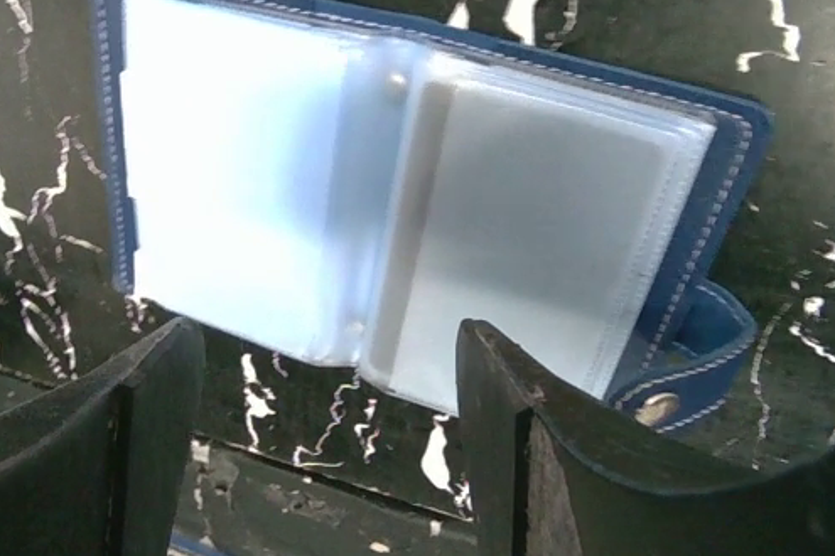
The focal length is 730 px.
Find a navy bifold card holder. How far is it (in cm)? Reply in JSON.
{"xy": [393, 174], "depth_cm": 17.2}
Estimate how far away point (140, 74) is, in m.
0.18
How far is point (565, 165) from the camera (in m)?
0.16
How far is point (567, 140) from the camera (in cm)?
15.4
